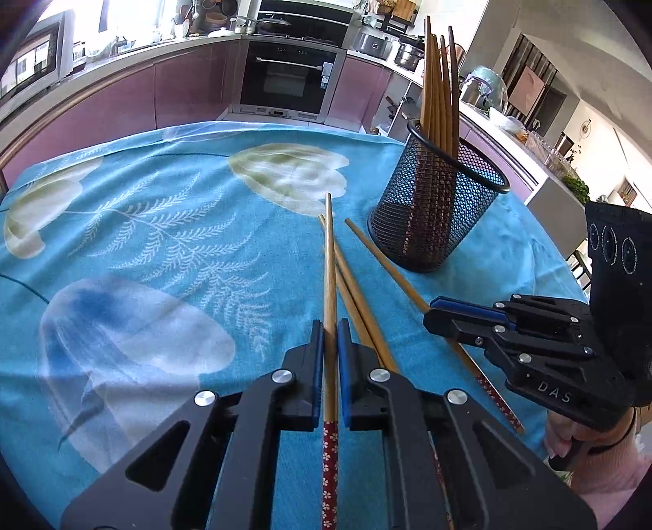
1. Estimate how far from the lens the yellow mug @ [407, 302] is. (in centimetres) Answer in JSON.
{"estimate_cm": null}
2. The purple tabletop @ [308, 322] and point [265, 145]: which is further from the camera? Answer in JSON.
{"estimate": null}
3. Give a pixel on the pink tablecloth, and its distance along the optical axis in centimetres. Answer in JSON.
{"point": null, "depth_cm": null}
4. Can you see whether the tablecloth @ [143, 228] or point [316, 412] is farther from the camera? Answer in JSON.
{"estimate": "tablecloth @ [143, 228]"}
